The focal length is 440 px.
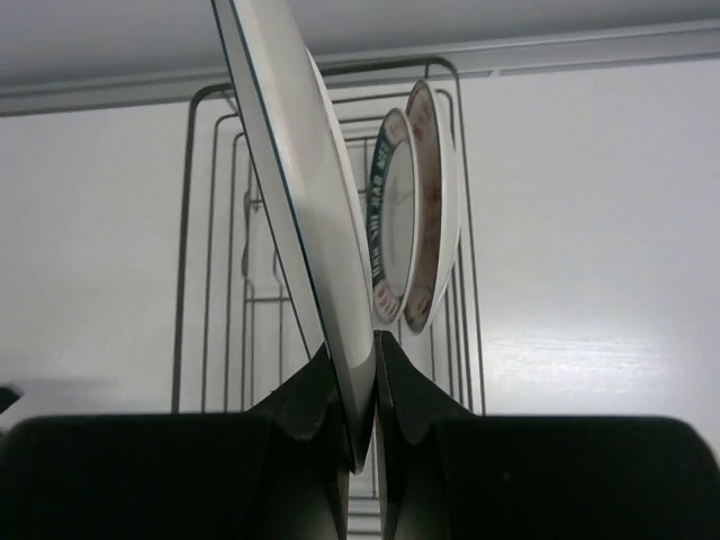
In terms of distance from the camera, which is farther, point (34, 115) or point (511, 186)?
point (34, 115)

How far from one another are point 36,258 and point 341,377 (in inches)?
23.30

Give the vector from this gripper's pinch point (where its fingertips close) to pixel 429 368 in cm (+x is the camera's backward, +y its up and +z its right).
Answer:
(-28.4, -6.9, 6.2)

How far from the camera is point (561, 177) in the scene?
1.484 feet

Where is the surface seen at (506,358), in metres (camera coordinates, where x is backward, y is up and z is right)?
(-0.426, -0.080, 0.134)

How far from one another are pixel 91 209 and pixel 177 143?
132 millimetres

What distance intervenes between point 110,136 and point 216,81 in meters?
0.15

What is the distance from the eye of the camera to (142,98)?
1.819 ft

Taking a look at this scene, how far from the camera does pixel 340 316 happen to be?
95mm

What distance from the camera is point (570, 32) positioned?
491 mm

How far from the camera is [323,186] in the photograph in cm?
9.1

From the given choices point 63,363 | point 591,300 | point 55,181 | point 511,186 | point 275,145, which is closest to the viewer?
point 275,145

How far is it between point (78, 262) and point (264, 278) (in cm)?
23.9

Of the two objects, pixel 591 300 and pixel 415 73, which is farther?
pixel 415 73

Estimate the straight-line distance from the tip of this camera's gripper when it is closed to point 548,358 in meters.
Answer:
0.33

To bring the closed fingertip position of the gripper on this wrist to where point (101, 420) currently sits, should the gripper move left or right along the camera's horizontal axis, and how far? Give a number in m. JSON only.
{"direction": "left", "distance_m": 0.018}

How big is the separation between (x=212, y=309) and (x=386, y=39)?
0.37 m

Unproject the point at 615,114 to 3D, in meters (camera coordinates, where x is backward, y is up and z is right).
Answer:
(-0.456, 0.168, 0.258)

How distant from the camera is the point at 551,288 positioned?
1.419ft

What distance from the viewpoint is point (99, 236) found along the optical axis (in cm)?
52.6

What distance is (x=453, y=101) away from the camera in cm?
48.6

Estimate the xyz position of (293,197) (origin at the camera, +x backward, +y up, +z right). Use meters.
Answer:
(-0.085, 0.015, -0.014)

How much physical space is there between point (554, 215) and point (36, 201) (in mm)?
614

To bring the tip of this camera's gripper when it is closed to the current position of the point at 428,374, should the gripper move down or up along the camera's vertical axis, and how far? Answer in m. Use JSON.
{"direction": "down", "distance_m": 0.075}

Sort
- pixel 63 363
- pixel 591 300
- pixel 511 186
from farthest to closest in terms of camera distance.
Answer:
pixel 63 363
pixel 511 186
pixel 591 300

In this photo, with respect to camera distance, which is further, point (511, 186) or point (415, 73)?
point (415, 73)

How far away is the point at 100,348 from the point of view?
49.7 cm
